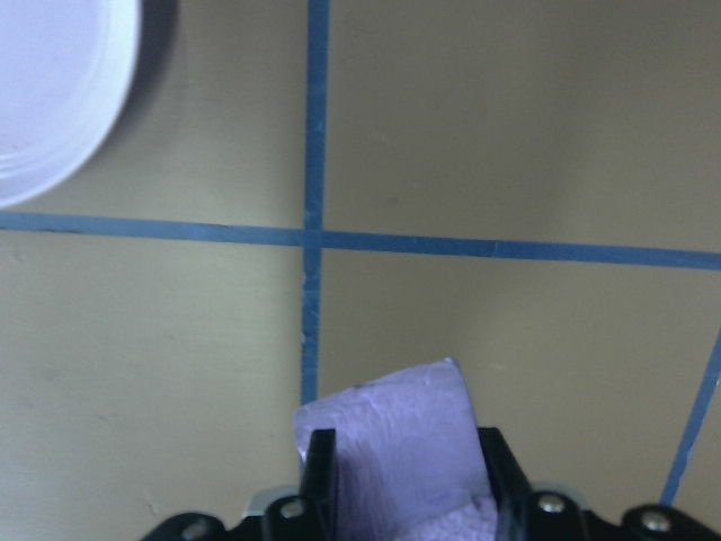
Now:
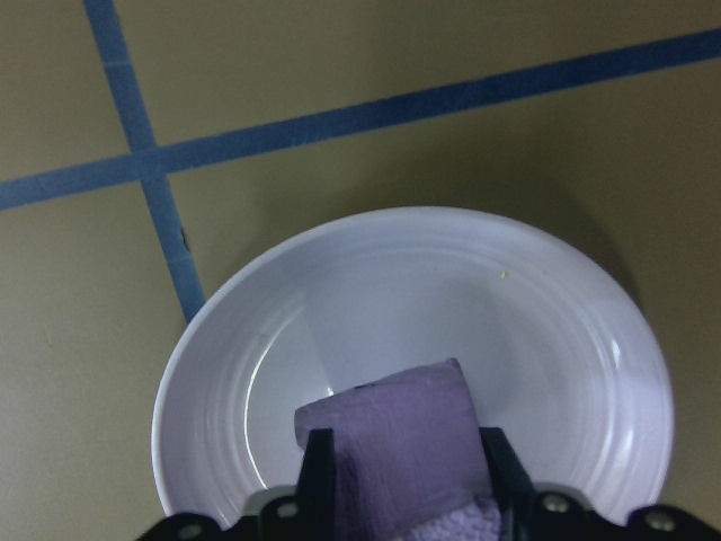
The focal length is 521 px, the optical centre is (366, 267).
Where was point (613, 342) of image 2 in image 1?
out of view
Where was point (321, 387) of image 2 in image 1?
out of view
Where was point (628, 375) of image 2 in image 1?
out of view
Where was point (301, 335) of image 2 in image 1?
out of view
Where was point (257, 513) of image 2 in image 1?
on the gripper
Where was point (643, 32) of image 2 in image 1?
out of view
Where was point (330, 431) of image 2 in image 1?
moved
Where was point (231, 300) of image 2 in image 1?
out of view
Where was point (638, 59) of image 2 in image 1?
out of view
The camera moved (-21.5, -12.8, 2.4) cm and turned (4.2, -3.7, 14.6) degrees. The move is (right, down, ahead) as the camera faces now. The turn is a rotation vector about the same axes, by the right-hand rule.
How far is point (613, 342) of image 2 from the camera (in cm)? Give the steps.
Match in image 1: out of view, so can't triangulate
Depth ~ 20.1 cm
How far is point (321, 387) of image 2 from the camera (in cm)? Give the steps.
Match in image 1: out of view, so can't triangulate
Depth ~ 21.4 cm
